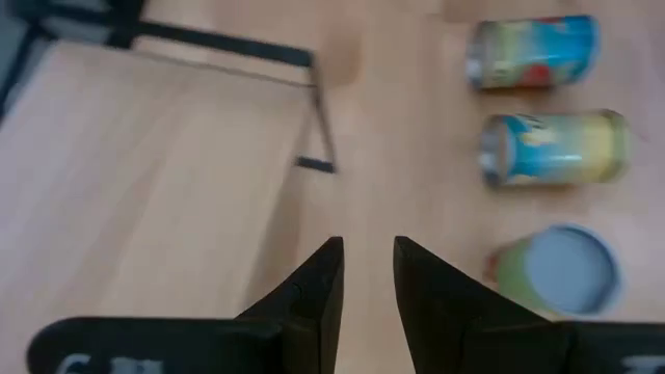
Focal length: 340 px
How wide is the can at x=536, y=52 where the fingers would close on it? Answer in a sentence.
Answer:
The span of the can at x=536, y=52 from edge to edge is 6.3 centimeters.
